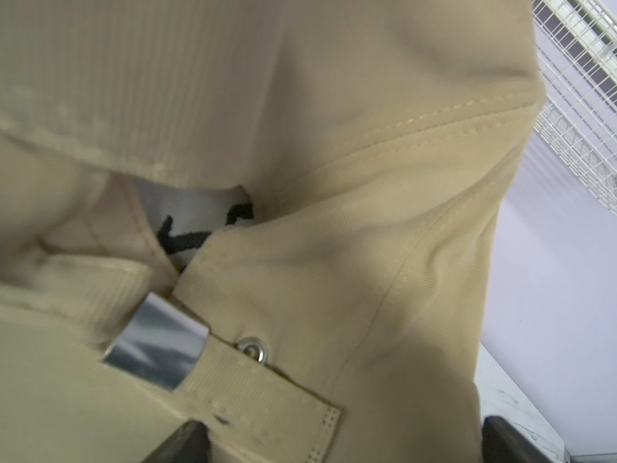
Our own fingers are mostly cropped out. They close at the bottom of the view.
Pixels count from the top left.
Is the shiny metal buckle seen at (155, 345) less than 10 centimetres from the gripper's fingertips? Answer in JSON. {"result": true}
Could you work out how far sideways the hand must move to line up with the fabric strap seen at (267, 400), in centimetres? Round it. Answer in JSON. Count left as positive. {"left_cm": 2}
